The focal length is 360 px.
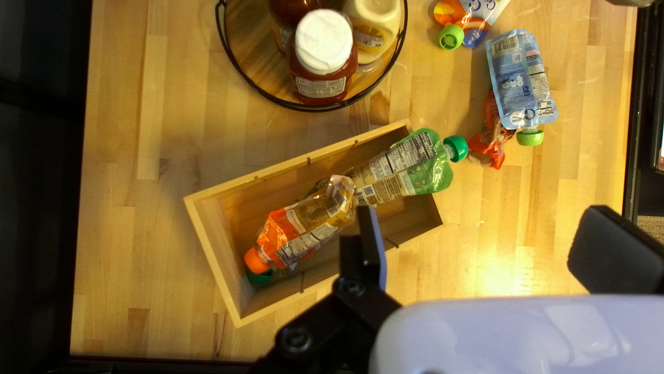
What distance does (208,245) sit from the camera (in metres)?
0.37

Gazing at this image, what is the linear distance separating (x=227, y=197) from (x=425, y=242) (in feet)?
0.92

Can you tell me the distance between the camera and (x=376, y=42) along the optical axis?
380mm

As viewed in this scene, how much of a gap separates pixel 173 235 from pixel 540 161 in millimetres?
526

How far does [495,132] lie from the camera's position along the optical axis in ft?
1.58

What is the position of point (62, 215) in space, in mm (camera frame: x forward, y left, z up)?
(656, 484, -39)

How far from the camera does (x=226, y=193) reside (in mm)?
432

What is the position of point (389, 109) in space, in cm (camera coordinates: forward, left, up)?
(50.9, -8.4, 11.8)

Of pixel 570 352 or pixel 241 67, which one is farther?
pixel 241 67

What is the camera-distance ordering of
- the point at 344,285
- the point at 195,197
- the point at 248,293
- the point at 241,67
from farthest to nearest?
the point at 241,67 → the point at 248,293 → the point at 195,197 → the point at 344,285

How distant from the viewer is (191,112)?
19.44 inches

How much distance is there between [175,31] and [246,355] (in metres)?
0.45

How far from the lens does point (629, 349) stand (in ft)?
0.23

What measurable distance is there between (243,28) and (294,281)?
33.8 cm

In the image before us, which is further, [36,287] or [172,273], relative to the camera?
[36,287]

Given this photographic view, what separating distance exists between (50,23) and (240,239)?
52.5cm

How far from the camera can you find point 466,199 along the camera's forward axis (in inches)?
20.35

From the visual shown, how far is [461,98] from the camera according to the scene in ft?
1.69

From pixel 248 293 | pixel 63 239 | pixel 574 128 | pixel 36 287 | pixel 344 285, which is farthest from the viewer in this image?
pixel 63 239

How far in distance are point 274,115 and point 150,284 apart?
0.938 ft

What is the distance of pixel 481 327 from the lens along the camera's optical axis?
2.92 inches

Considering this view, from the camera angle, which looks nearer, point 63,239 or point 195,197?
point 195,197

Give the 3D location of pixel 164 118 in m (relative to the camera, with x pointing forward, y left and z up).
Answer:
(0.492, 0.225, 0.102)
